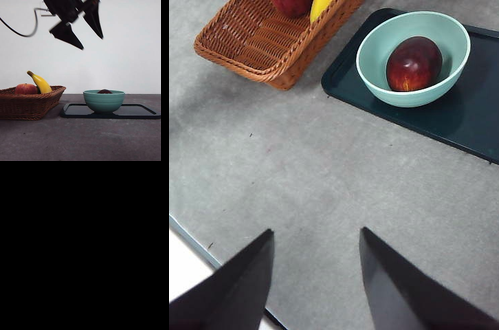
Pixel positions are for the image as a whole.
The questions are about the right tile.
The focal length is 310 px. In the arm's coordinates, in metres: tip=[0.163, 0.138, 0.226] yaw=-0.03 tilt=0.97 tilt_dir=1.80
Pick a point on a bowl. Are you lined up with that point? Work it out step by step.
Bowl: at (392, 35)
Where the gripper would land, going straight down: (392, 306)
Error right in the image ≈ 0.045 m
Error up in the image ≈ 0.298 m
Image right, in the arm's axes = (cos(yaw), sin(yaw)) = (cos(-0.03), sin(-0.03)) = (1.000, -0.030)
Image up, in the arm's axes = (-sin(yaw), cos(yaw)) = (0.030, 1.000)
Move = error right · image right + error up · image up = 0.045 · (1.000, -0.030) + 0.298 · (0.030, 1.000) = (0.054, 0.297) m
Goal = tip + move = (0.163, 0.138) + (0.054, 0.297) = (0.217, 0.435) m
Length of the move = √(0.054² + 0.297²) = 0.302 m
Lined up (within 0.02 m)? 0.302 ≥ 0.02, so no
